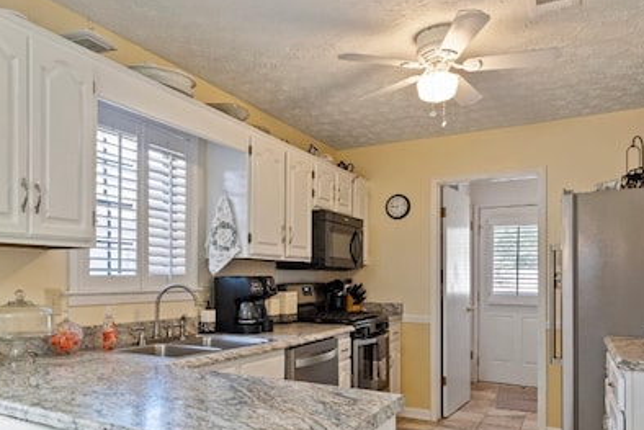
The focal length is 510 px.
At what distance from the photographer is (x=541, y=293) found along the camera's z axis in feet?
14.1

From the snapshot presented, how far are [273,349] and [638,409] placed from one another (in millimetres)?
1673

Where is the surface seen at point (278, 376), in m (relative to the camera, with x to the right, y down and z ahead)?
(-0.25, 0.90, 2.74)

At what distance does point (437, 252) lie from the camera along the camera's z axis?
4710 mm

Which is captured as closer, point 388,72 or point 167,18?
point 167,18

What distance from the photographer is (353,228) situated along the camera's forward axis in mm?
4561

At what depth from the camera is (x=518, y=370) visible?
6127 mm

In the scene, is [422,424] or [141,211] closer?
[141,211]

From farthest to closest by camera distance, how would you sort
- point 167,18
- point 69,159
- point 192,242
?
point 192,242, point 167,18, point 69,159

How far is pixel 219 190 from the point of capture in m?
3.21

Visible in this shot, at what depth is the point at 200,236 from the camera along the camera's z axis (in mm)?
3146

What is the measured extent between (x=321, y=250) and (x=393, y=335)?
1170mm

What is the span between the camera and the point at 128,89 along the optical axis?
2267 mm

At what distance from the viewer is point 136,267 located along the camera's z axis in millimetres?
2646

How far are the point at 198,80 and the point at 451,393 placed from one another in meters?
3.58

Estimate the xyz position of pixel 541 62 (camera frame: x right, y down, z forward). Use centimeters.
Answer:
(95, -65, 245)

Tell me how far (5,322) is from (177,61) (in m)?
1.75

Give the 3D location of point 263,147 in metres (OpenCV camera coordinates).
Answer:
(-0.39, -0.43, 3.34)

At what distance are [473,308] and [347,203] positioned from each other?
2.52 meters

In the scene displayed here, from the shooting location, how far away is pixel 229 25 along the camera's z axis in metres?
2.55

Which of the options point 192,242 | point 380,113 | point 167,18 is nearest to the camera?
point 167,18

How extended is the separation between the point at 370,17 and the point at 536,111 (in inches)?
82.7

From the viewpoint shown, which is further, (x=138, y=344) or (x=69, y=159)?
(x=138, y=344)
